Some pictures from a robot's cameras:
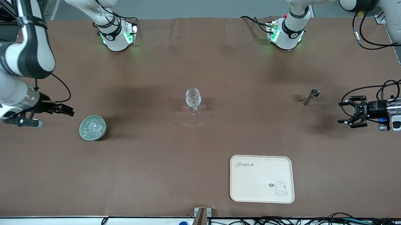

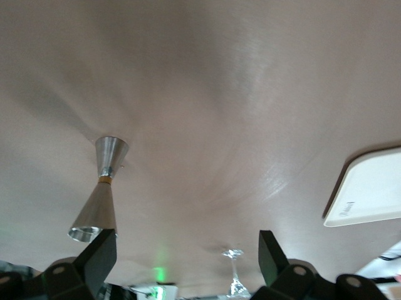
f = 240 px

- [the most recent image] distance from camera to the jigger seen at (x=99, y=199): 0.256 metres
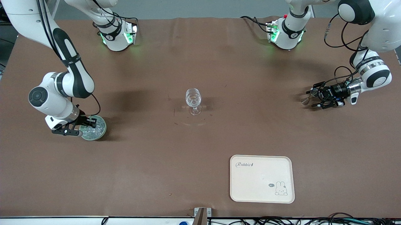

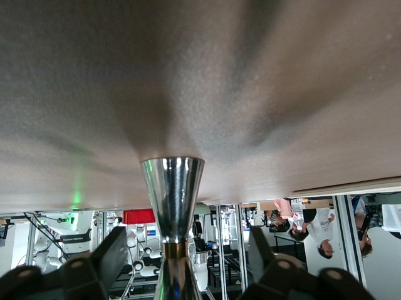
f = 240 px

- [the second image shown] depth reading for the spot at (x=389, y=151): 0.345 metres
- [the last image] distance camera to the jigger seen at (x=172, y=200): 0.142 metres
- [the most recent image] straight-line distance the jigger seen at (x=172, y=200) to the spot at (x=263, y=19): 0.117 metres
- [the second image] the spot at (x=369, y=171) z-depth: 0.392 metres
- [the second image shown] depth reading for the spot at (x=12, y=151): 0.304 metres
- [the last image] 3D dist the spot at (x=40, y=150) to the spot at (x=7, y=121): 0.040 metres
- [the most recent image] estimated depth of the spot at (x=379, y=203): 0.748 metres
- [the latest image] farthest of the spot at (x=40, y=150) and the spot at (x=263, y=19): The spot at (x=40, y=150)
